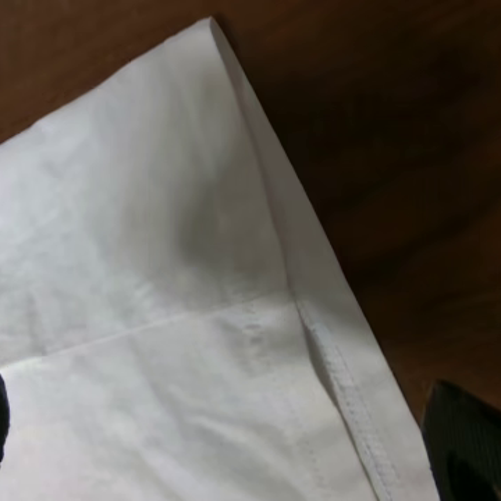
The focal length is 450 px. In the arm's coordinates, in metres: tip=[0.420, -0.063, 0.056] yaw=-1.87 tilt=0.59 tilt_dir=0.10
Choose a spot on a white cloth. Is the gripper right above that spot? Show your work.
White cloth: at (106, 266)
Where the gripper would land: (264, 366)
Gap right in the image ~ -0.065 m
Gap up in the image ~ 0.037 m
Image right, in the arm's axes = (cos(yaw), sin(yaw)) = (cos(-1.87), sin(-1.87)) = (-0.295, -0.956)
Image up, in the arm's axes = (-sin(yaw), cos(yaw)) = (0.956, -0.295)
Move = gap right * image right + gap up * image up = -0.065 * (-0.295, -0.956) + 0.037 * (0.956, -0.295) = (0.055, 0.051) m
Target = tip + move = (0.420, -0.063) + (0.055, 0.051) = (0.475, -0.012) m
Distance to move = sqrt(0.055**2 + 0.051**2) = 0.075 m
Lined up (within 0.02 m)? 0.075 >= 0.02, so no
